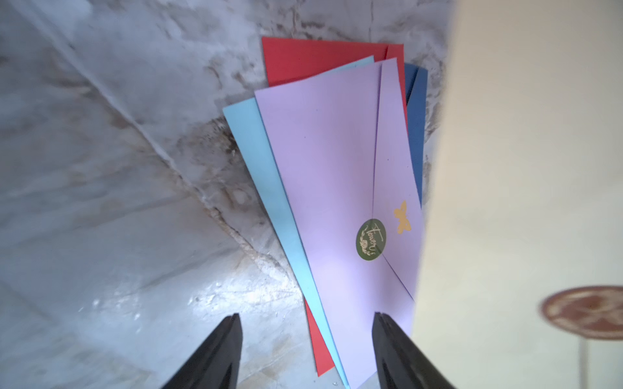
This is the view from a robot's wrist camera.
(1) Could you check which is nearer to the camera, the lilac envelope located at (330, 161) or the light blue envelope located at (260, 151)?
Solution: The light blue envelope
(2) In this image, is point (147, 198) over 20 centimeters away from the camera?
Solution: Nope
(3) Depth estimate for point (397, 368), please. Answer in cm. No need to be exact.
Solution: About 7 centimeters
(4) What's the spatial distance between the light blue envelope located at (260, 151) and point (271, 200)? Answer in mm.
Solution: About 28 millimeters
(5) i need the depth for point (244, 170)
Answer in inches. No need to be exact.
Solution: About 5 inches
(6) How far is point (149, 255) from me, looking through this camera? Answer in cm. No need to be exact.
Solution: About 11 centimeters
